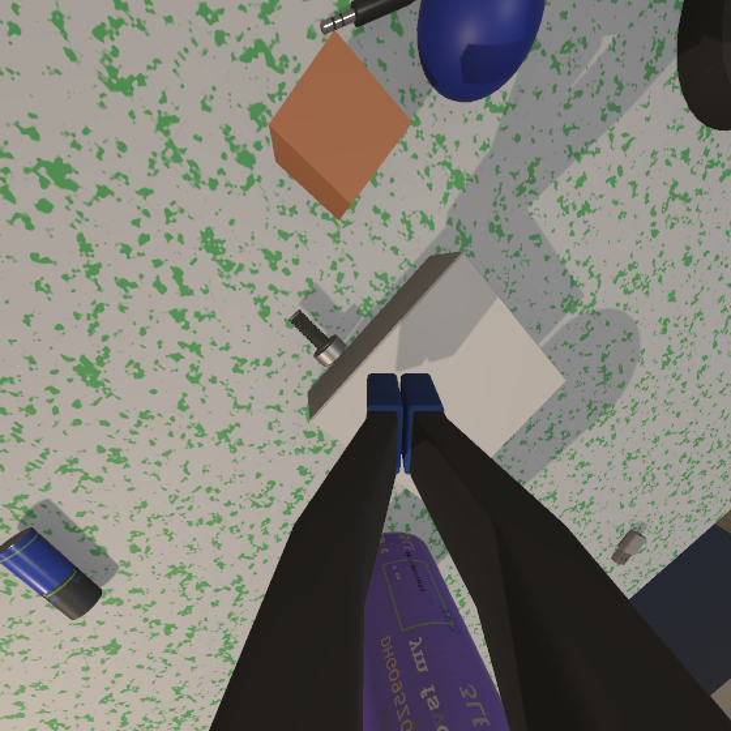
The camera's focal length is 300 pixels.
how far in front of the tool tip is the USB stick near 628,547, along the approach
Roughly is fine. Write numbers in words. Seven centimetres
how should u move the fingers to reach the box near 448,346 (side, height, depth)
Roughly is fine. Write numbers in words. Two centimetres to the right / one centimetre up / three centimetres forward
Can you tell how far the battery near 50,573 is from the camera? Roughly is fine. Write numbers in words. Fourteen centimetres
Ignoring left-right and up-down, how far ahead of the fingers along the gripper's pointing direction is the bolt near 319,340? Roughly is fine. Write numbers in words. Four centimetres
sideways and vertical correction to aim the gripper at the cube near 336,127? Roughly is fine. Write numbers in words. Two centimetres to the left / nine centimetres up
